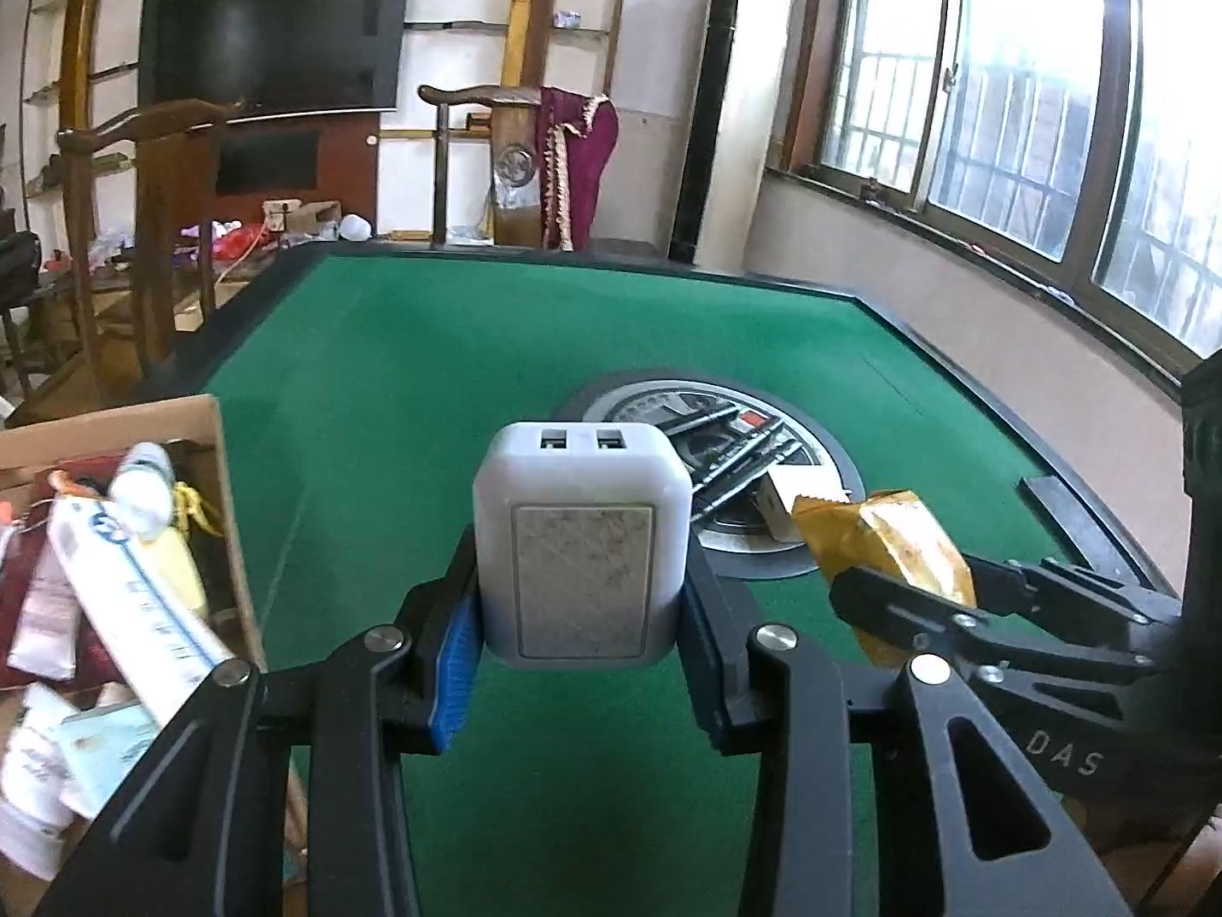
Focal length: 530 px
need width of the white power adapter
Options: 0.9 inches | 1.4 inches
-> 1.4 inches
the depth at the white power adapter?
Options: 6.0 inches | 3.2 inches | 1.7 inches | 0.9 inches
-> 3.2 inches
